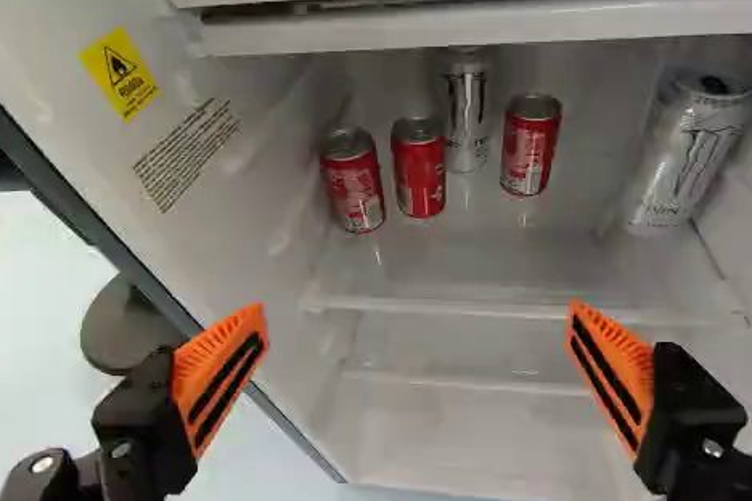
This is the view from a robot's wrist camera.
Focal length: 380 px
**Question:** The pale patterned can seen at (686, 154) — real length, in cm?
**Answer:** 14.7 cm.

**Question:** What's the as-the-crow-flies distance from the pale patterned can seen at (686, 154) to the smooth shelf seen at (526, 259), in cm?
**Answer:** 30.0 cm.

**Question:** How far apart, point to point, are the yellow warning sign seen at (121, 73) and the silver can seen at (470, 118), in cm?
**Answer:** 33.2 cm.

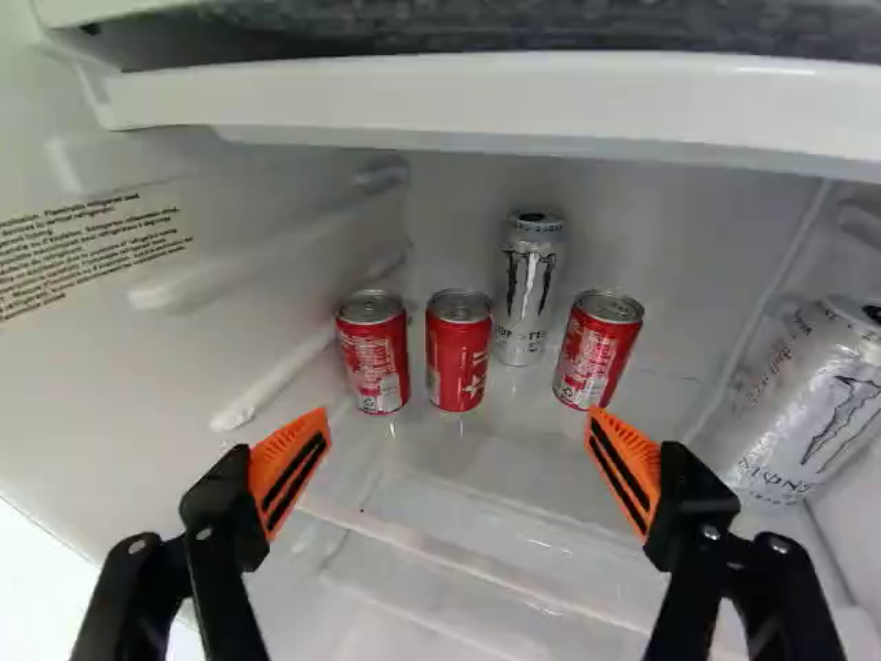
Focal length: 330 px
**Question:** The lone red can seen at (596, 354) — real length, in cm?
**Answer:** 11.1 cm.

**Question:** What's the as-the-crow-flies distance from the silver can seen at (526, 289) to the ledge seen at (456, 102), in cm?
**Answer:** 23.6 cm.

